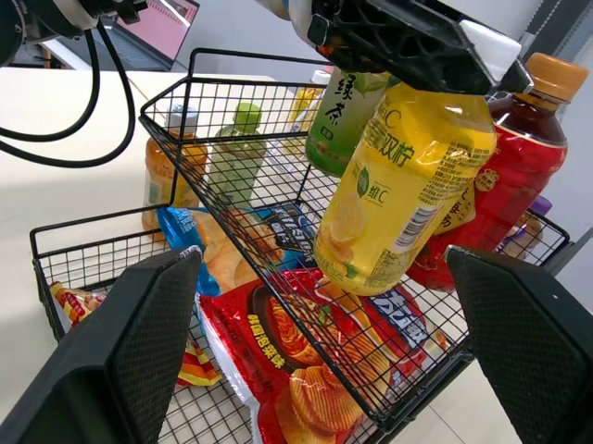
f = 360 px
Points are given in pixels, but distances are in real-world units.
The direct distance between point <306, 222> and point <512, 146> works out to 25.2 centimetres.
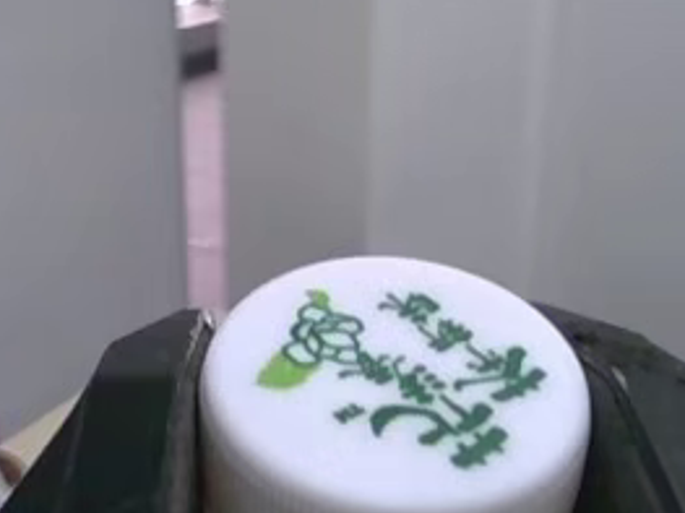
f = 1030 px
The direct distance between point <371, 19> and point <506, 303> works out to 87.6 centimetres.
